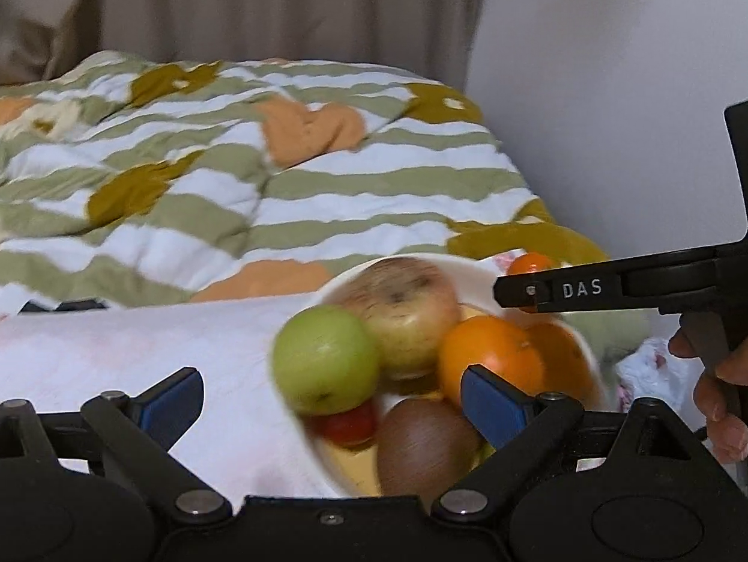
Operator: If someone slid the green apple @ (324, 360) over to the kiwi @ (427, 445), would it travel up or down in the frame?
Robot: Down.
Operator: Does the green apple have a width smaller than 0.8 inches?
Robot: No.
